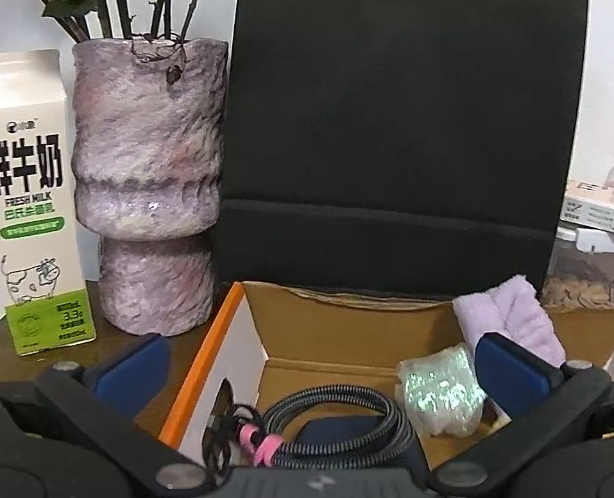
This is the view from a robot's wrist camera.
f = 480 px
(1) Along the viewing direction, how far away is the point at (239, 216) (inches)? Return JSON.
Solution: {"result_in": 13.7}
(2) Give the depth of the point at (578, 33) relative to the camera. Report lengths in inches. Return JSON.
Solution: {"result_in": 10.7}
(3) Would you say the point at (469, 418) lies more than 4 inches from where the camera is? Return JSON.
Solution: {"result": true}
